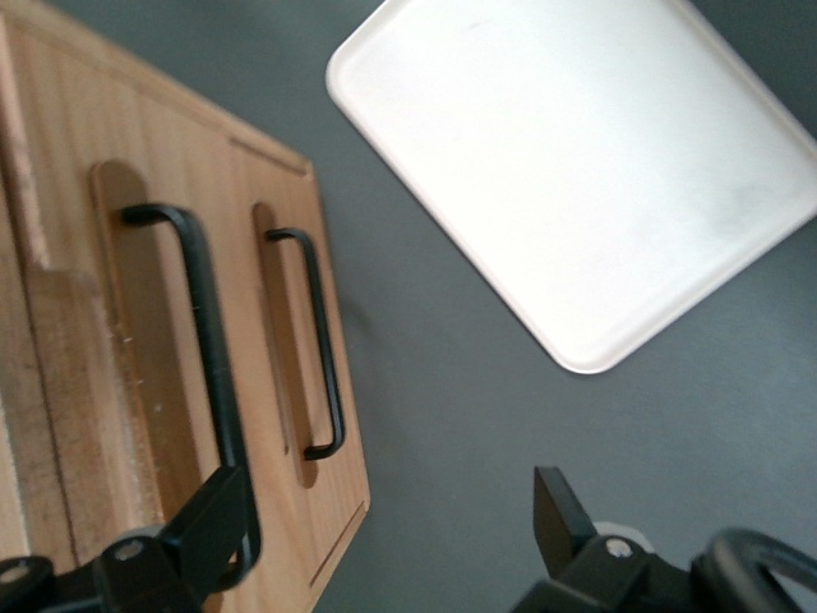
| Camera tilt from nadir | 12 deg |
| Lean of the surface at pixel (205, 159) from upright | 2 deg |
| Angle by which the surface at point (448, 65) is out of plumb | 90 deg |
